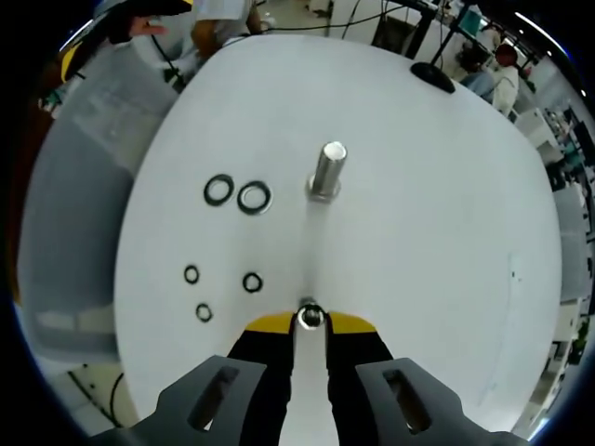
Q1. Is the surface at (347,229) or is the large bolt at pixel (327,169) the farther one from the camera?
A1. The surface at (347,229) is the farther one.

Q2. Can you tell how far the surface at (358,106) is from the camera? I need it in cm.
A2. The surface at (358,106) sits about 22.1 cm away.

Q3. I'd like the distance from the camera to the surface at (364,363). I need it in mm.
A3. That's 63 mm.

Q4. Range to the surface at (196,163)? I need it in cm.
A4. About 19.2 cm from the camera.

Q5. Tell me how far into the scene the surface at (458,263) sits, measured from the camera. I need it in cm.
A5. 17.8 cm or so.

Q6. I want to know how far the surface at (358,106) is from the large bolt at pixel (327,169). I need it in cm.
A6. Around 15.6 cm.

